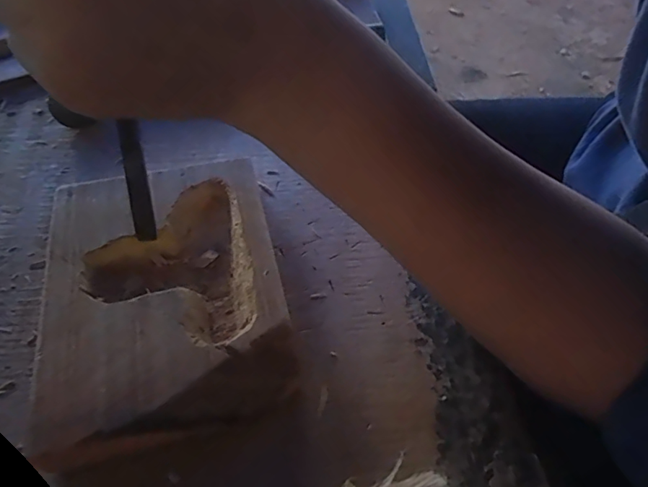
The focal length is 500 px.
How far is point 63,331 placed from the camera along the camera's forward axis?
8.29 inches

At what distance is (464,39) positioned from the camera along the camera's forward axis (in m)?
1.736

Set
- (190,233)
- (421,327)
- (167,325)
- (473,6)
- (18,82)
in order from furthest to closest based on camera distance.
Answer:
(473,6)
(18,82)
(190,233)
(421,327)
(167,325)

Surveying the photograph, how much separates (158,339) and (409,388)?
10.8 cm

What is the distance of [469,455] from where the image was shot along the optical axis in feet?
0.646

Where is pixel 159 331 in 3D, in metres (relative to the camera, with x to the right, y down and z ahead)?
(-0.069, 0.037, 0.210)

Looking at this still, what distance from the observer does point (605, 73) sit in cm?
156.8

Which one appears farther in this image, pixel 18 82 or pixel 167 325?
pixel 18 82

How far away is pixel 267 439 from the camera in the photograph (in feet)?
0.664

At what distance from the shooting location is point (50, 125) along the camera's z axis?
33.9 centimetres

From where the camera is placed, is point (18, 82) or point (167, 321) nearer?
point (167, 321)

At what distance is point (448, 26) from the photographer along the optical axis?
180.8cm

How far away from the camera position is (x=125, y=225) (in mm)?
248

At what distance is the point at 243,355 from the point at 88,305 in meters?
0.074

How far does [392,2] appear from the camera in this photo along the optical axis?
461mm

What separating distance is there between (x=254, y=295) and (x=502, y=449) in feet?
0.395

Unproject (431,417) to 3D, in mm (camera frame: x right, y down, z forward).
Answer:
(44, 72, 206)

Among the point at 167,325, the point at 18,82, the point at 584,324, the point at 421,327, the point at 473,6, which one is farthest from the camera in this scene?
the point at 473,6

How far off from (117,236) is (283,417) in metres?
0.119

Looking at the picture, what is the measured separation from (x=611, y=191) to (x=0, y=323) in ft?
1.116

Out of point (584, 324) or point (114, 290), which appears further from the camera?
point (114, 290)

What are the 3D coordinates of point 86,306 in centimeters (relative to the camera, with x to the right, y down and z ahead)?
(-10.4, 2.7, 21.9)

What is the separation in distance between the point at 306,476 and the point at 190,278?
0.349 feet
